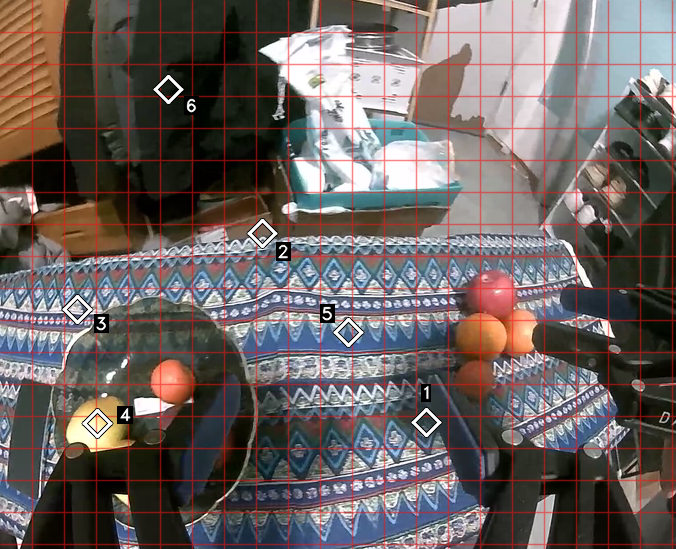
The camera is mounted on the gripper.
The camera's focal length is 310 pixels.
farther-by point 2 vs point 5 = 0.40 m
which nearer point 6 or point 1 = point 1
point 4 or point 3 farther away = point 3
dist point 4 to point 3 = 0.19 m
